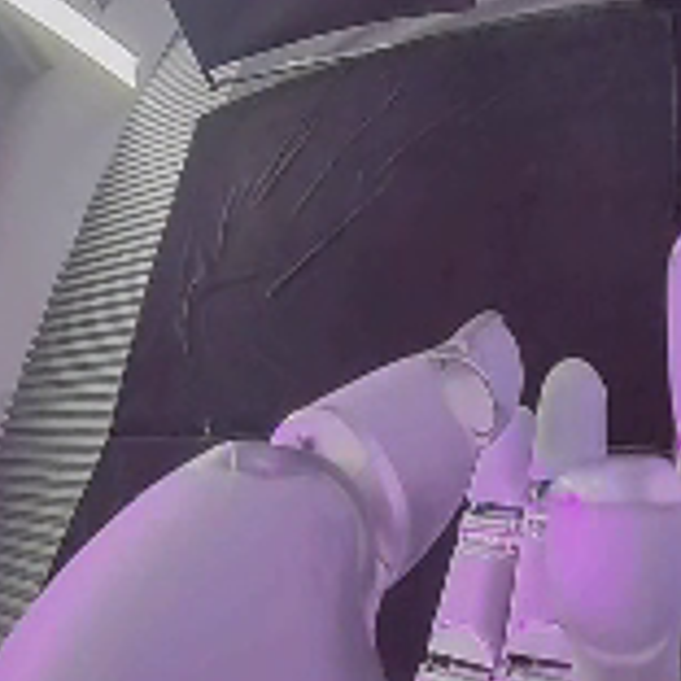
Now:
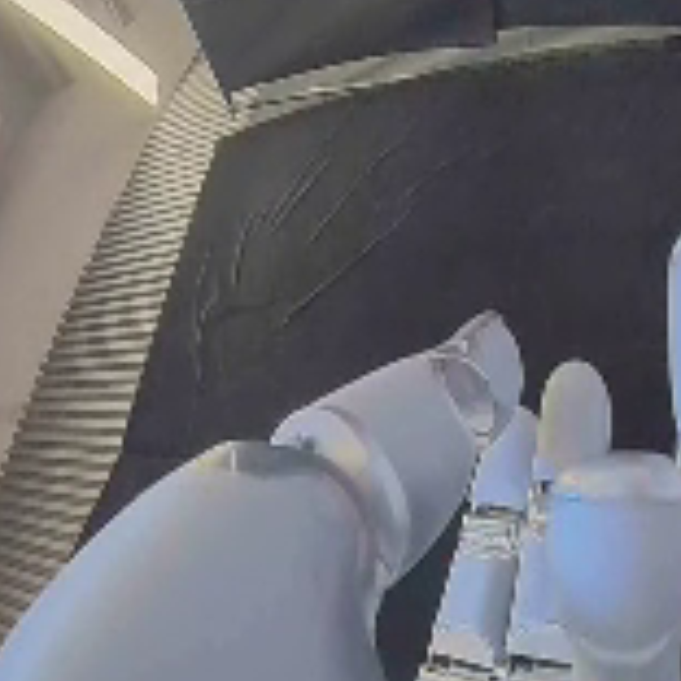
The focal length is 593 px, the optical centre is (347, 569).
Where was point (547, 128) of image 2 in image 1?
[528, 91]
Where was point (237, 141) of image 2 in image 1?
[218, 118]
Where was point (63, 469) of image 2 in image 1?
[53, 455]
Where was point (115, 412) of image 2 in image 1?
[103, 394]
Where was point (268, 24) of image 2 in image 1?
out of view
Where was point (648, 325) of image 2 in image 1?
[632, 281]
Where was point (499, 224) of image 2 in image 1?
[482, 188]
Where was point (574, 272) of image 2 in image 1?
[557, 232]
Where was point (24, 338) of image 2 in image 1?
[9, 326]
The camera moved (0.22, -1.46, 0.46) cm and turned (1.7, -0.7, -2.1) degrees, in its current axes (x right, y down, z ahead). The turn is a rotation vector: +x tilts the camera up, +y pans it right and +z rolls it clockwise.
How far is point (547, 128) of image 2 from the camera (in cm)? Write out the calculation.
In image 1: (528, 91)
Lens distortion: too large to triangulate
Estimated depth ≈ 93.2 cm
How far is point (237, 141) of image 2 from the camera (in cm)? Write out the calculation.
In image 1: (218, 118)
Lens distortion: too large to triangulate
Estimated depth ≈ 132.8 cm
